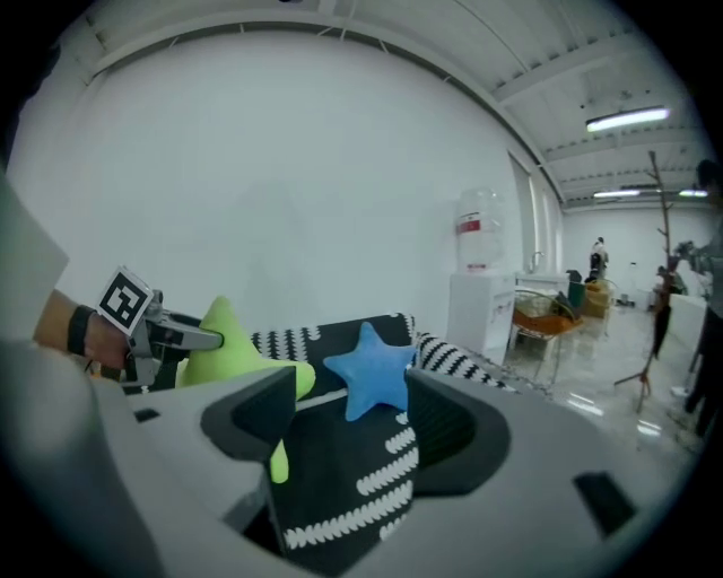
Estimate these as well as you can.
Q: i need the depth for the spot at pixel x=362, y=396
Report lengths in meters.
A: Approx. 0.517 m.
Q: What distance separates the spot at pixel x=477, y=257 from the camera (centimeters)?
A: Approx. 82.6 cm.
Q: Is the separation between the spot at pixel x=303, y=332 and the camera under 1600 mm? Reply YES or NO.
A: YES.
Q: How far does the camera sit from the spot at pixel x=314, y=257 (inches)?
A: Approx. 27.0 in.
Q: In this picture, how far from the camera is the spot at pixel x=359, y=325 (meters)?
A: Approx. 0.732 m.
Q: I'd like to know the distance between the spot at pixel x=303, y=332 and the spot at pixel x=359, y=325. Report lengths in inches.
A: Approx. 9.4 in.
